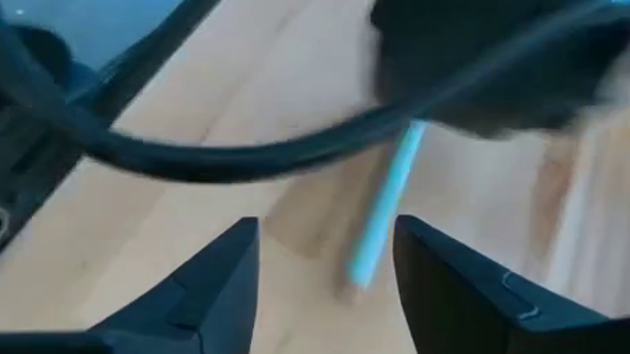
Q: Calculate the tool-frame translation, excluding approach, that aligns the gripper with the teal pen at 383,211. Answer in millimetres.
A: It's 37 mm to the right and 44 mm down.
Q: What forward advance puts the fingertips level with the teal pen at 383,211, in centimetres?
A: Looks like 9.6 cm.
